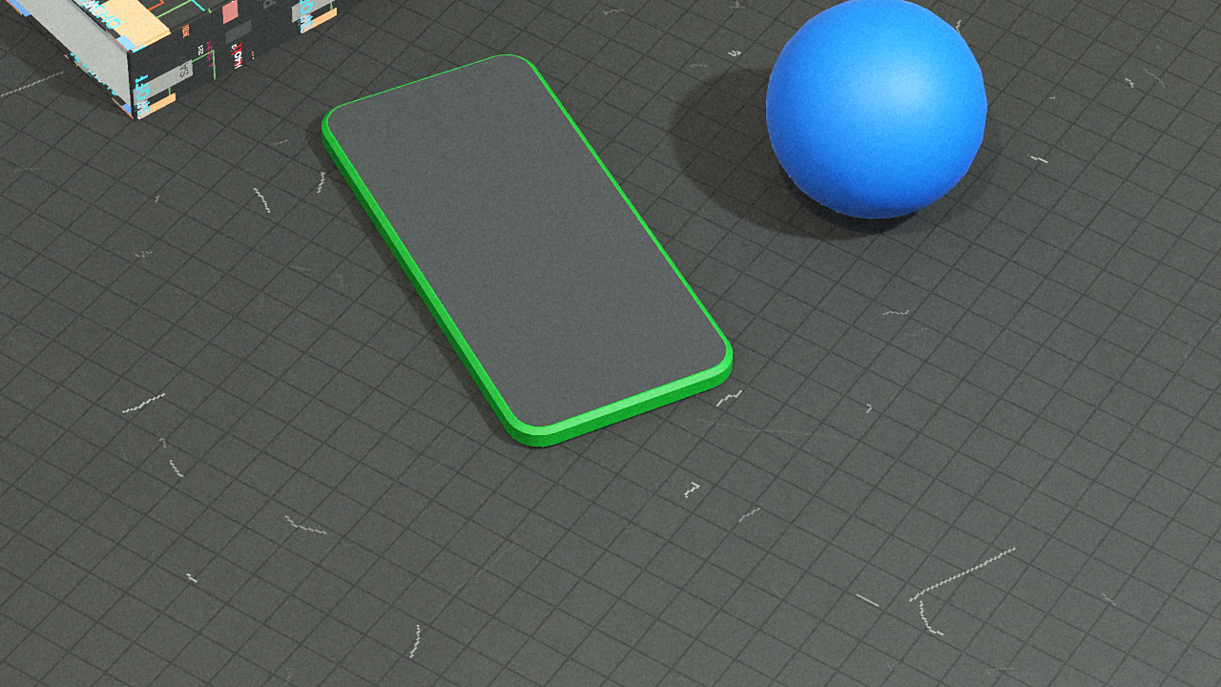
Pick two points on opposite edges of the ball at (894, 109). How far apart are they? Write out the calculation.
Physical size ≈ 6.6 cm
Opposite edges: (765, 109), (986, 109)
Apparent size = 986 - 765 = 221 px
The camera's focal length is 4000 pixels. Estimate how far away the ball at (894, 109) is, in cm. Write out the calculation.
Distance from the camera = focal length * physical size / apparent size = 4000 * 6.6 / 221 = 119.5 cm
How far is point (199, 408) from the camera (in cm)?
116.1
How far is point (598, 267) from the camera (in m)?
1.193
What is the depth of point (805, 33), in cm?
119.4
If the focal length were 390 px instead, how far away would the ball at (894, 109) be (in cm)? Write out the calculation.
Distance from the camera = focal length * physical size / apparent size = 390 * 6.6 / 221 = 11.6 cm
